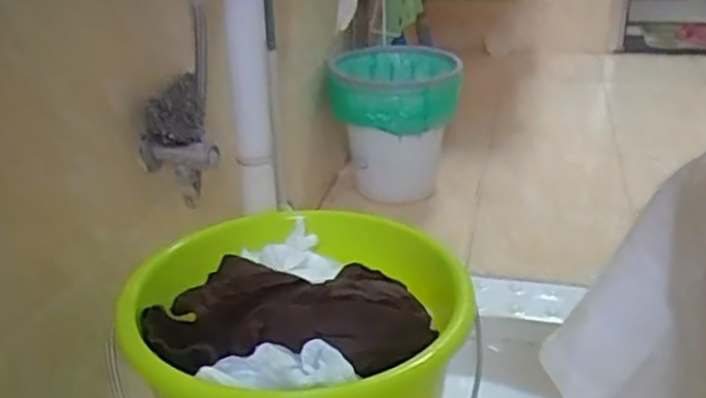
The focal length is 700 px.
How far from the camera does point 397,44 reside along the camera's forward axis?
1.53m

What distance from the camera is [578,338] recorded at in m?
0.56

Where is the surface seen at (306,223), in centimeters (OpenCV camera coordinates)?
(-5.1, 2.7, 77.1)

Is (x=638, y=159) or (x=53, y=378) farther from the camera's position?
(x=638, y=159)

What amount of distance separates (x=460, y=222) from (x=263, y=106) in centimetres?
45.8

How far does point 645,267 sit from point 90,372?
52.4 centimetres

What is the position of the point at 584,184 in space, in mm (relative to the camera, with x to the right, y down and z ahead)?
(534, -34, 1614)

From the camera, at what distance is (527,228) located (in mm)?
1455

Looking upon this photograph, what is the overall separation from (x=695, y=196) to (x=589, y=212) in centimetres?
110.2

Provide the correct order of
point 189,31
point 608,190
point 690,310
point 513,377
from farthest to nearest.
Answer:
point 608,190
point 513,377
point 189,31
point 690,310

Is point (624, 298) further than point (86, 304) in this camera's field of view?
No

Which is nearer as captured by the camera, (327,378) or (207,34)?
(327,378)

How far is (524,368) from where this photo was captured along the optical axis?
3.581 feet

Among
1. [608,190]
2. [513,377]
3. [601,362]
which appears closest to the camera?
[601,362]

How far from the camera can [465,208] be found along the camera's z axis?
1.41 m

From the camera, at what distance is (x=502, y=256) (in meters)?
1.37

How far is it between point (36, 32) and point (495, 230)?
0.99m

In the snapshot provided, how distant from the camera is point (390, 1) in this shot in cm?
152.9

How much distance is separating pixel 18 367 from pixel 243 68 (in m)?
0.57

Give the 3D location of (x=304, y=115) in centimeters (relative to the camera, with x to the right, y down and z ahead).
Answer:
(-9.2, -15.7, 132.8)

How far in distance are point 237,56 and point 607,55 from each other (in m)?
1.62

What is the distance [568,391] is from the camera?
580mm

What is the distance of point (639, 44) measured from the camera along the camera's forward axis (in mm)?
2412
